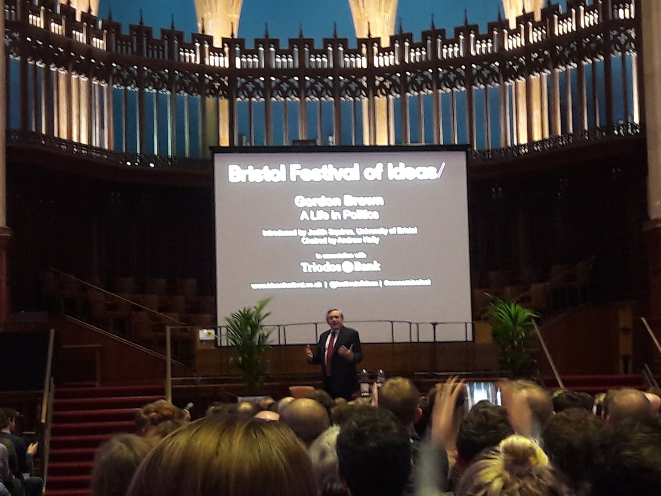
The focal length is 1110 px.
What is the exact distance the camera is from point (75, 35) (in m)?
18.1

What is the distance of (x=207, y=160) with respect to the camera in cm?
1924

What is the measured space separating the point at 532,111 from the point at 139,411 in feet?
48.7

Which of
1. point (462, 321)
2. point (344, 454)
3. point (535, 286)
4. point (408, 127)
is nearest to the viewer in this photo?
point (344, 454)

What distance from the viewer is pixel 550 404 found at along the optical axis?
4221 mm

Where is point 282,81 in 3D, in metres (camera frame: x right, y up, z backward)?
(-0.87, 3.05, -20.27)

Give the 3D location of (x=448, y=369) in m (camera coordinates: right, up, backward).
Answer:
(1.52, -1.57, -14.29)

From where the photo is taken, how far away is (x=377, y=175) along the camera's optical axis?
14.3m

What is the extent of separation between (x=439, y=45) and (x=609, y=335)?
6581 mm

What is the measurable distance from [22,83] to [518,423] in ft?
47.2

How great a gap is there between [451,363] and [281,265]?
2.54 m

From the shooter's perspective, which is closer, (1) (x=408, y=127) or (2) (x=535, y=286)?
(2) (x=535, y=286)

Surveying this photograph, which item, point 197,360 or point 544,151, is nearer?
point 197,360

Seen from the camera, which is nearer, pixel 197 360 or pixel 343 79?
pixel 197 360

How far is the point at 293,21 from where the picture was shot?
22.3m

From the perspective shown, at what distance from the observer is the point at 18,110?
1685 cm

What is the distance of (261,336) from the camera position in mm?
13353

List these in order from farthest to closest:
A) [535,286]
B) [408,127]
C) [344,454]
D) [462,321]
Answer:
1. [408,127]
2. [535,286]
3. [462,321]
4. [344,454]

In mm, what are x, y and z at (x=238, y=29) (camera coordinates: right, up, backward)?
(-1811, 4294, -21706)

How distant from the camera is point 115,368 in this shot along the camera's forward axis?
590 inches

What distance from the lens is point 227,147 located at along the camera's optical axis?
1399 centimetres

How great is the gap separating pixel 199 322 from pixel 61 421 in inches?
184

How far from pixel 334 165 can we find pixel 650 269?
15.0 ft
